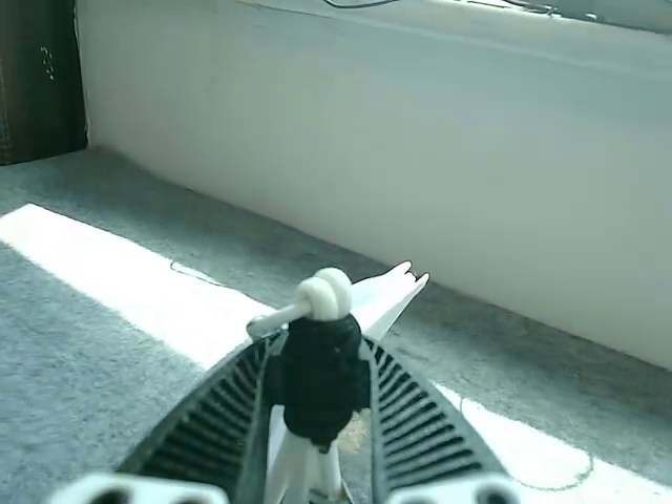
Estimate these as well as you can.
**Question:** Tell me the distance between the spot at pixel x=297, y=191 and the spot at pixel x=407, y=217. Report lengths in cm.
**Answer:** 13.7 centimeters.

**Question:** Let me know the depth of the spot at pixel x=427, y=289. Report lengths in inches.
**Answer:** 19.5 inches.

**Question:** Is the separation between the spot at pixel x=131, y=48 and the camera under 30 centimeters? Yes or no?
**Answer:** No.

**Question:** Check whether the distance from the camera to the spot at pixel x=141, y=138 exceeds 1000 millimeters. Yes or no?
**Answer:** No.

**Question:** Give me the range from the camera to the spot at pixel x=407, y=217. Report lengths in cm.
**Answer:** 49.9 centimeters.

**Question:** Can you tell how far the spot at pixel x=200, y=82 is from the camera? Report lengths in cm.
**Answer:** 55.7 centimeters.

